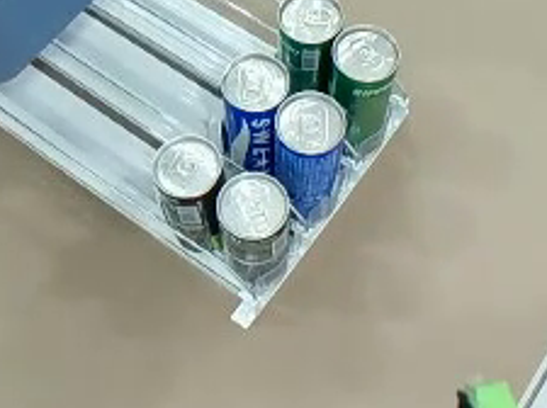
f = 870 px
<question>Can you estimate how wide the green can at (363, 59) actually is (mm)?</question>
<answer>Roughly 48 millimetres.</answer>
<question>The blue can at (309, 125) — how wide is it in reality (mm)?</question>
<answer>Roughly 48 millimetres.</answer>
